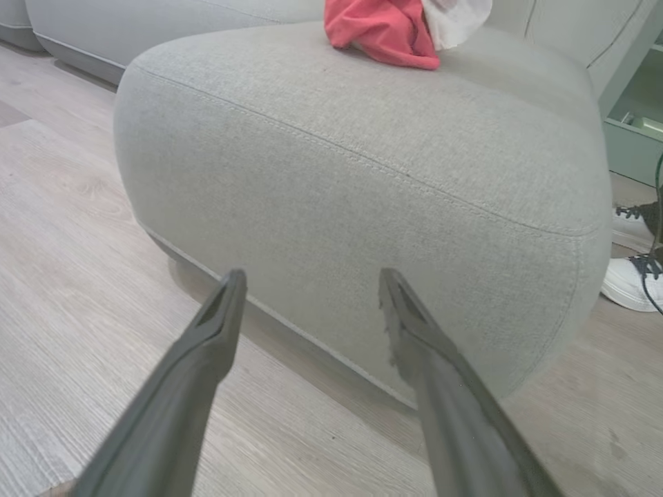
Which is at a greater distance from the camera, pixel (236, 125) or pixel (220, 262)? Pixel (220, 262) is more distant.
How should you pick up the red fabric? Pinch a raised fold and lift gently
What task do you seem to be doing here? Possibly picking up cloth from a sofa
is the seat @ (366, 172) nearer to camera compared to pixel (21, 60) Yes.
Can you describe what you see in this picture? Your two dark gripper fingers point towards a rounded light grey upholstered seat on a pale wood-look floor, with crumpled red and white fabric on top and someone's shoes at the right edge.
